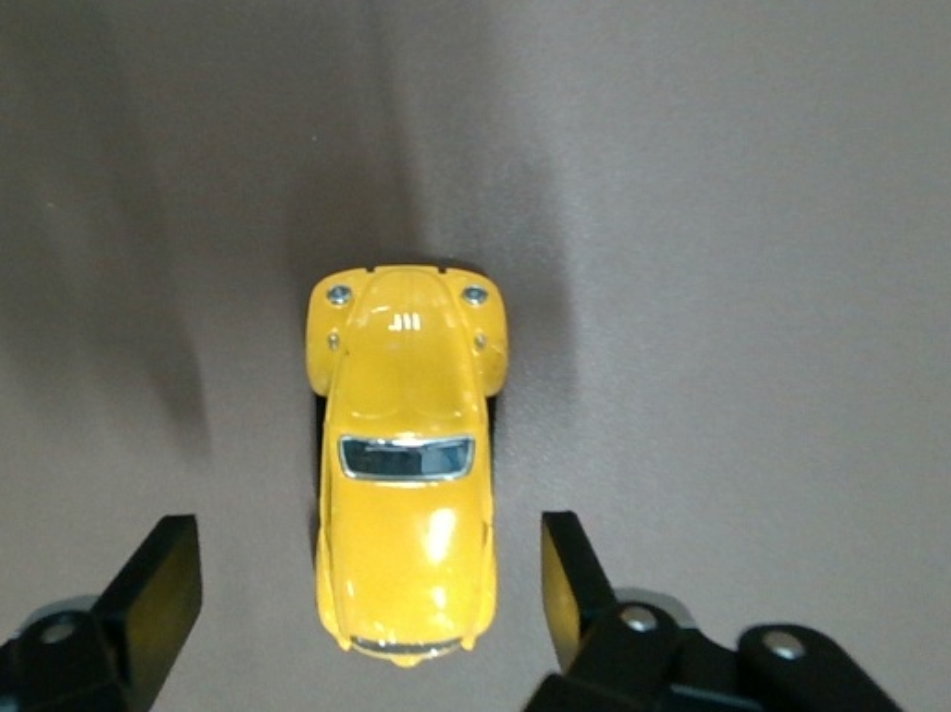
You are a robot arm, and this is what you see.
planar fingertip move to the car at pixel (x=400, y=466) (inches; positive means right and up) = (0, 1)
